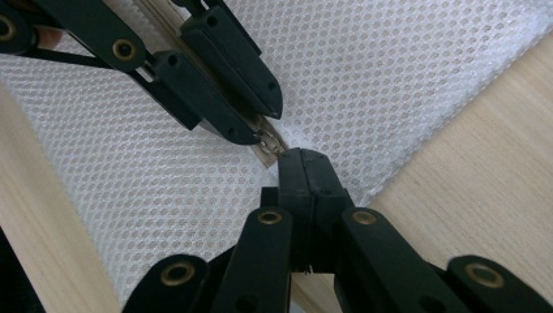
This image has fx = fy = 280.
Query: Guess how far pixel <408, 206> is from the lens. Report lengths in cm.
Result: Approx. 10.7 cm
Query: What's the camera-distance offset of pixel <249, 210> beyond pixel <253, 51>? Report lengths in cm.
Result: Approx. 2.2 cm
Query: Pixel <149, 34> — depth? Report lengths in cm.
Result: Approx. 12.9 cm
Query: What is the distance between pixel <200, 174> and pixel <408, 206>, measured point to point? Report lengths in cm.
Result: Approx. 8.3 cm
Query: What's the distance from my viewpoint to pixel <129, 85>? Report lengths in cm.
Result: Approx. 13.0 cm
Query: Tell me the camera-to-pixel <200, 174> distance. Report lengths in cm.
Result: Approx. 11.7 cm
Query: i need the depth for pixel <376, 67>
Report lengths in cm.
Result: Approx. 11.6 cm
